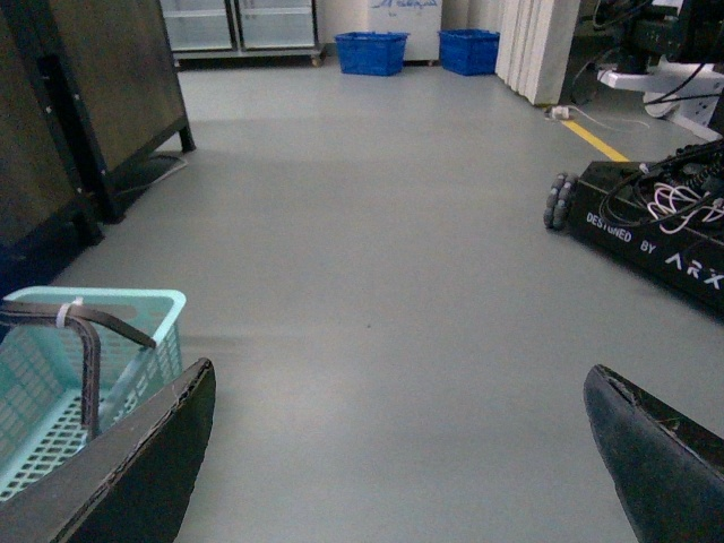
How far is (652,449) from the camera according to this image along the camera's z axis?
0.08 meters

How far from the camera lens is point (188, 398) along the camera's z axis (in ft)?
0.28

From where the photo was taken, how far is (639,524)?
84 mm

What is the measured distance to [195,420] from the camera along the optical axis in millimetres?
88

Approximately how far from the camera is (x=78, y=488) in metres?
0.06

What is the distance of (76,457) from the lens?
6.9 centimetres

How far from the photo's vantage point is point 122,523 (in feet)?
0.22

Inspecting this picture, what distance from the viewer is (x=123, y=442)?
2.80 inches

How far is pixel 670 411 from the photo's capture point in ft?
0.27

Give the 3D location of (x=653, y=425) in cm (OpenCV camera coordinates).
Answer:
(5.1, 2.6, 7.8)
